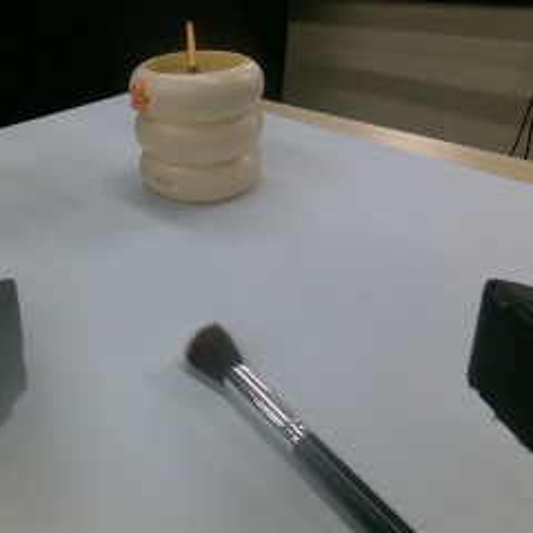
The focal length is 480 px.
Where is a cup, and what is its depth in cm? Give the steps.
Pixel: (198, 125)
Endpoints: (196, 74), (196, 200)
Size in the image = 200 - 74 = 126 px
Physical size: about 9.2 cm
Distance from the camera = focal length * physical size / size in the image = 480 * 9.2 / 126 = 35.0 cm
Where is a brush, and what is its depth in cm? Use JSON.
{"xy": [289, 427], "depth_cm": 19.6}
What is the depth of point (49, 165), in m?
0.474
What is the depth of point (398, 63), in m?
1.435
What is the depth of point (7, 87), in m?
0.857
